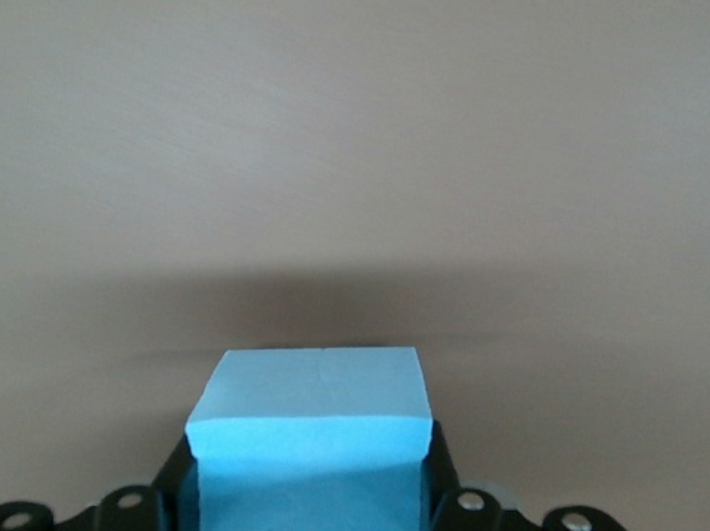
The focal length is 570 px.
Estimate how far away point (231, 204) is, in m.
0.214
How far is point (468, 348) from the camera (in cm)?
22.8
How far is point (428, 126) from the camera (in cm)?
22.3
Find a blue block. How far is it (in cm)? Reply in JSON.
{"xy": [309, 438], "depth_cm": 13.5}
